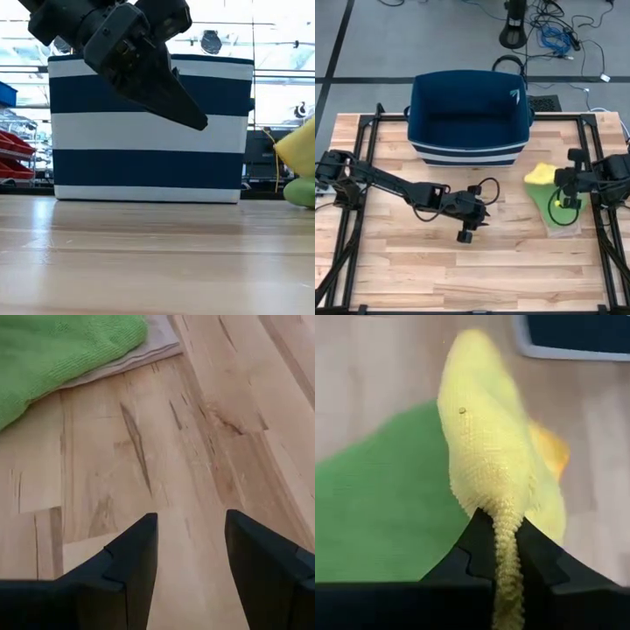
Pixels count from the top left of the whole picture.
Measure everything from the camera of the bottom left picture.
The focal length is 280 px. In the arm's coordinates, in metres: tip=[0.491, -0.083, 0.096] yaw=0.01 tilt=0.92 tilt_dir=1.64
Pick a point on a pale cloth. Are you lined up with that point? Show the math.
Pale cloth: at (149, 350)
Going straight down, the gripper lands at: (196, 579)
Offset right in the picture ≈ -0.036 m
Offset up in the picture ≈ 0.216 m
Picture right, in the arm's axes = (cos(yaw), sin(yaw)) = (cos(0.01), sin(0.01)) = (1.000, 0.010)
Picture up, in the arm's axes = (-sin(yaw), cos(yaw)) = (-0.010, 1.000)
Move = offset right · picture right + offset up · picture up = -0.036 · (1.000, 0.010) + 0.216 · (-0.010, 1.000) = (-0.038, 0.216) m
Goal = tip + move = (0.491, -0.083) + (-0.038, 0.216) = (0.453, 0.133) m
Distance to move = √((-0.038)² + 0.216²) = 0.219 m
Lined up (within 0.02 m)? 0.219 ≥ 0.02, so no
